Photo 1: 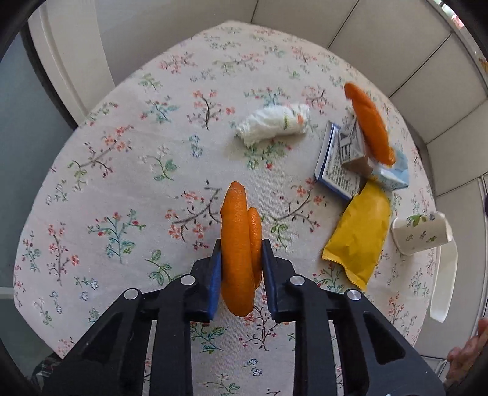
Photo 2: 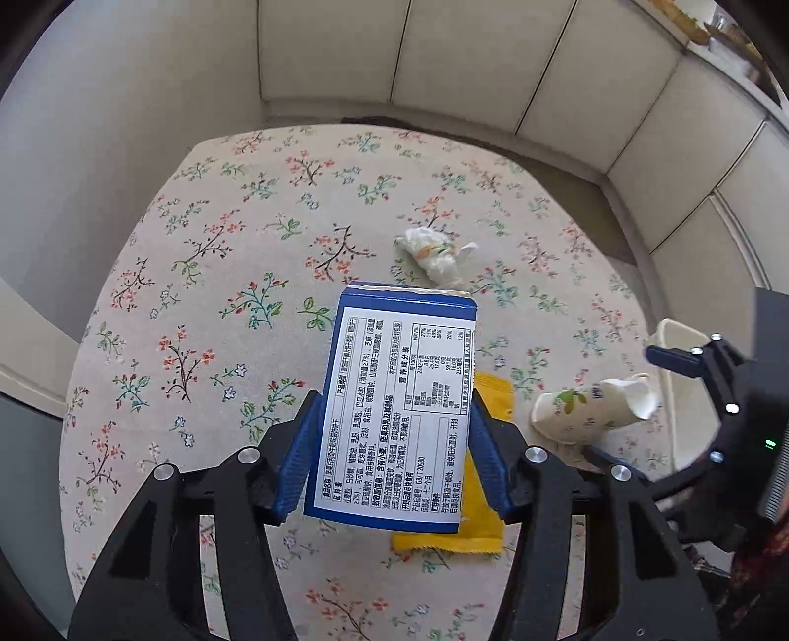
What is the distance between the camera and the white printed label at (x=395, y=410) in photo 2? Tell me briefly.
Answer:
That's 10.4 centimetres.
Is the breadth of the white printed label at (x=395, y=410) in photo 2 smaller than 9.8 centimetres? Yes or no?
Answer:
yes
